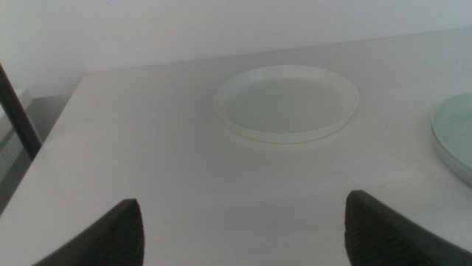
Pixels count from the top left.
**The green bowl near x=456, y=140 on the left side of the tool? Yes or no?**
no

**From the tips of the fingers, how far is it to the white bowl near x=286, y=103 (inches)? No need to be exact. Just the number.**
14

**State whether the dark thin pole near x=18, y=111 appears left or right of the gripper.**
left

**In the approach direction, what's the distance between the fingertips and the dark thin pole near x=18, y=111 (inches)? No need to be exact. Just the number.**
11

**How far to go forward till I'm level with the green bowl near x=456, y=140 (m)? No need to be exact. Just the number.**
0.22

